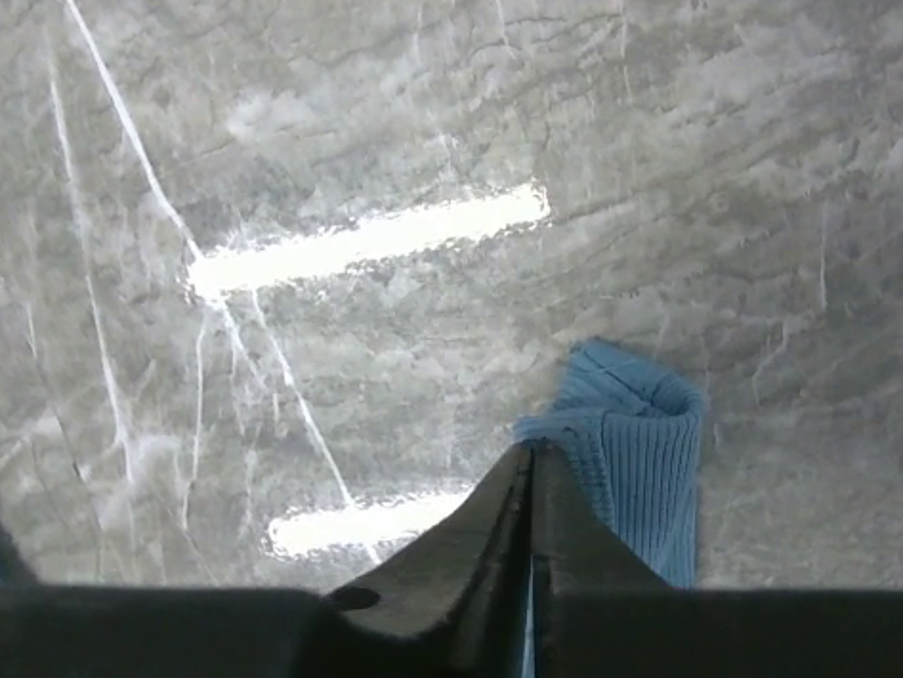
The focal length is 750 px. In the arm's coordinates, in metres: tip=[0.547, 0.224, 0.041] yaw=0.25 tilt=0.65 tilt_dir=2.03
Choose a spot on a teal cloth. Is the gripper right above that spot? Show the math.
Teal cloth: at (625, 419)
Where the gripper would land: (551, 432)
Gap right in the picture ≈ 0.016 m
Gap up in the picture ≈ 0.004 m
Picture right, in the arm's axes = (cos(yaw), sin(yaw)) = (cos(0.25), sin(0.25)) = (0.969, 0.247)
Picture up, in the arm's axes = (-sin(yaw), cos(yaw)) = (-0.247, 0.969)
Move = gap right × picture right + gap up × picture up = 0.016 × (0.969, 0.247) + 0.004 × (-0.247, 0.969) = (0.015, 0.008) m
Goal = tip + move = (0.547, 0.224) + (0.015, 0.008) = (0.562, 0.232) m
Length of the move = √(0.015² + 0.008²) = 0.017 m
Lined up (within 0.02 m)? 0.017 < 0.02, so yes
